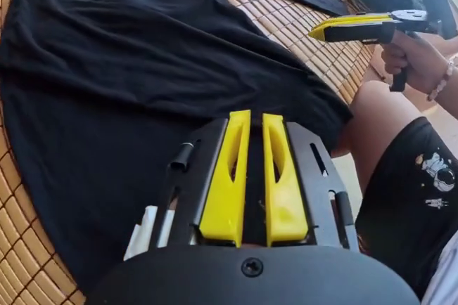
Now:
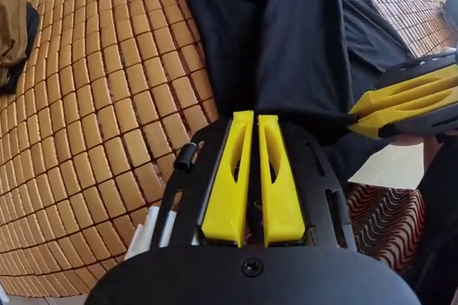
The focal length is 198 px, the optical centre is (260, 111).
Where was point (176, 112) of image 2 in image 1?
[38, 269]
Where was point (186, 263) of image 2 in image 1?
on the gripper
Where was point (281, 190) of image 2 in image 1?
moved
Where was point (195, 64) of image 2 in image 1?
[30, 209]
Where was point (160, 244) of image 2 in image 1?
on the gripper
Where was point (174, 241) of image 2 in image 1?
on the gripper
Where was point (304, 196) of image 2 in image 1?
on the gripper
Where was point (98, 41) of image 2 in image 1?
out of view
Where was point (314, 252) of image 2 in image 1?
on the gripper
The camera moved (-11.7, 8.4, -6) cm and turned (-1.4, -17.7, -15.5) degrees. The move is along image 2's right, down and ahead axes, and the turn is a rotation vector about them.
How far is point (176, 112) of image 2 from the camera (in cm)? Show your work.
Same point in image 1: (38, 269)
Lens distortion: too large to triangulate
Depth by eye ≈ 19.0 cm
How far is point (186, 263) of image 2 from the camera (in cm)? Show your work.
Same point in image 1: it moves with the camera, so can't triangulate
Depth by eye ≈ 4.5 cm
